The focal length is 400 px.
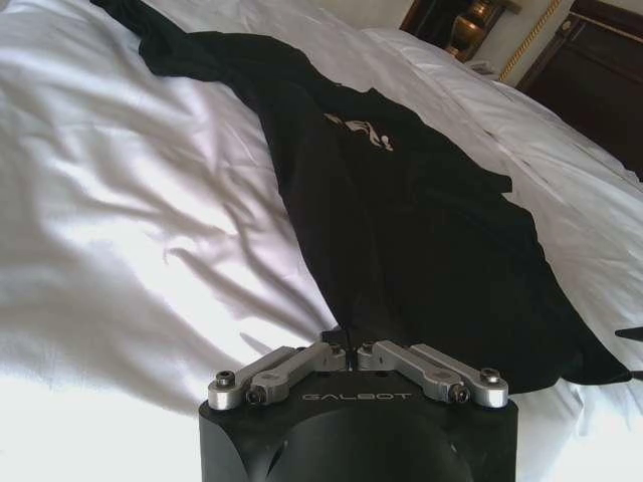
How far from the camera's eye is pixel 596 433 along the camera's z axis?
1.454ft

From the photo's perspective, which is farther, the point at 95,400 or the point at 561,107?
the point at 561,107

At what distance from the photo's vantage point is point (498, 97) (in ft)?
4.176

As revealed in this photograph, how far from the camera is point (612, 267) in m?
0.720

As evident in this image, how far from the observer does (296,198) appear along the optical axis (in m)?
0.350

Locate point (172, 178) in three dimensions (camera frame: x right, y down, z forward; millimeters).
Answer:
(-128, -58, 333)

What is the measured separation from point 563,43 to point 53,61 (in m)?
2.505

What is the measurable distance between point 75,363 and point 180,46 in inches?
16.64

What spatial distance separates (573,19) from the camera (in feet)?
6.787

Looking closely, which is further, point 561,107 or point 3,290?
point 561,107

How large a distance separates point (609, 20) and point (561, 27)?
0.249 metres

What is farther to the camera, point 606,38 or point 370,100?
point 606,38

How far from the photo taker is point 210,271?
0.287 m

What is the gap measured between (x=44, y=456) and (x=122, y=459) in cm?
3.3

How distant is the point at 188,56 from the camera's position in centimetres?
48.7

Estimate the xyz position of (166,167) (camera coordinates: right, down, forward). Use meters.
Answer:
(-0.135, -0.069, 0.339)

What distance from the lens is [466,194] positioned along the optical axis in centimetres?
59.8

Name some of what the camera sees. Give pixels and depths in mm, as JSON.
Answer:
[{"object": "black T-shirt", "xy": [422, 230], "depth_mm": 494}]
